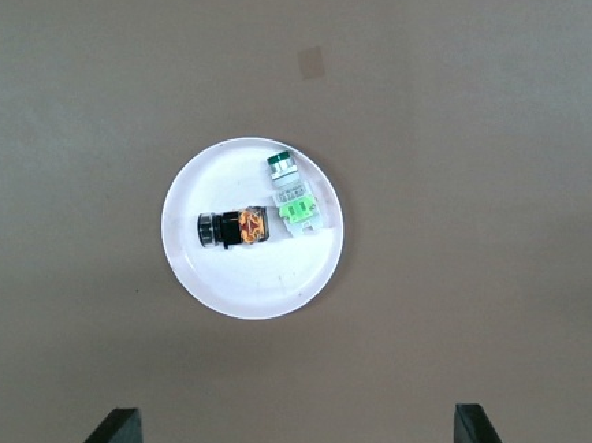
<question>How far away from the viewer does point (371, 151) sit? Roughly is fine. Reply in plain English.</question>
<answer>0.53 metres from the camera.</answer>
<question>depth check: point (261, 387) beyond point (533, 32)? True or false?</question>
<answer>true</answer>
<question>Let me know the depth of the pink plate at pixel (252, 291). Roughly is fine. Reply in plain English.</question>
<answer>That's 0.56 metres.</answer>
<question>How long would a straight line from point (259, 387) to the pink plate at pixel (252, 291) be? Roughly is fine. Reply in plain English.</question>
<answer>0.11 metres</answer>
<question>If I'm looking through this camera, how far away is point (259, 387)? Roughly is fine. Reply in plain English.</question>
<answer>I'd estimate 0.58 metres.</answer>
